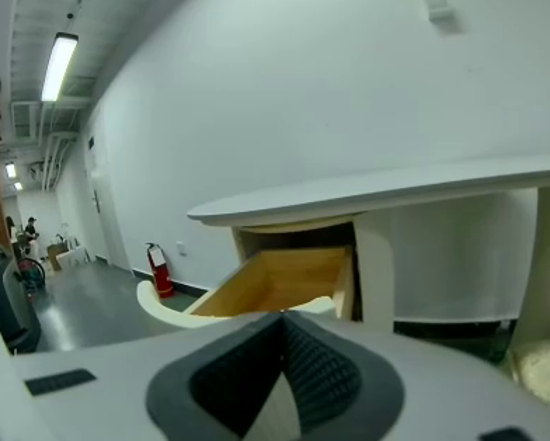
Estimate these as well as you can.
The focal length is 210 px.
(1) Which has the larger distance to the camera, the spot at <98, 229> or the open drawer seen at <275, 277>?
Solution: the spot at <98, 229>
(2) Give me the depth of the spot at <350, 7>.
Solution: 57.2 cm
